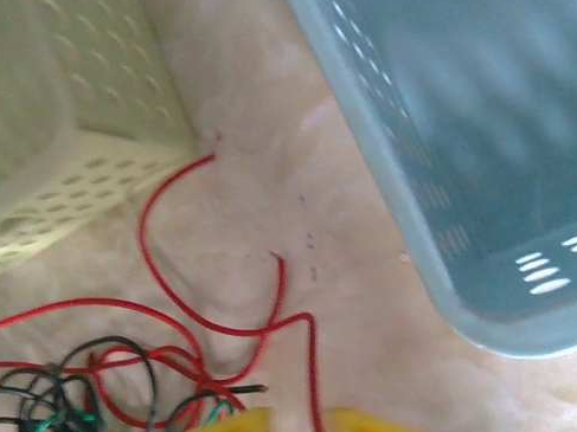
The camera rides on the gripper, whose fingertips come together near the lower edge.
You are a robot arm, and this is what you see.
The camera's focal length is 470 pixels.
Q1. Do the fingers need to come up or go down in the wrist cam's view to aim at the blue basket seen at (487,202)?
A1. up

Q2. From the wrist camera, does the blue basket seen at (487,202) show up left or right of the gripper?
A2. right

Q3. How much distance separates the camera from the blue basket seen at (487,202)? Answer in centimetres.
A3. 17.3 centimeters

